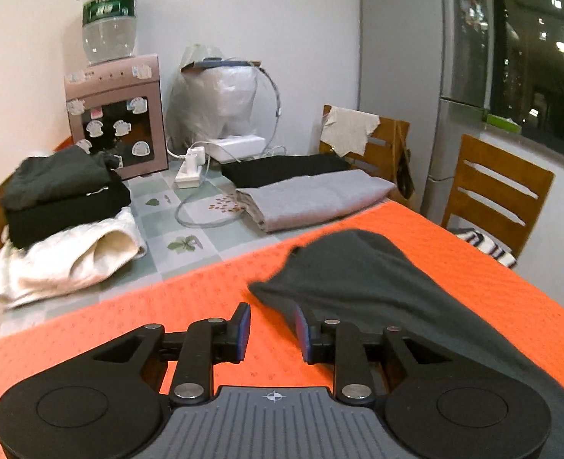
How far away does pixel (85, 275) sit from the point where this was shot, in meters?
Depth: 0.319 m.
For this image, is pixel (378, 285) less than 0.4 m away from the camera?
yep
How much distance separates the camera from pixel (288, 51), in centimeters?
Around 105.5 cm.
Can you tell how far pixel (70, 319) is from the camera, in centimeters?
Somewhere near 28.8 cm.
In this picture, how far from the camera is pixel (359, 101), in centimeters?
About 137.1 cm.
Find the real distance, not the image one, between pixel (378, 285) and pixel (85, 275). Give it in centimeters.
It comes to 38.3 cm.
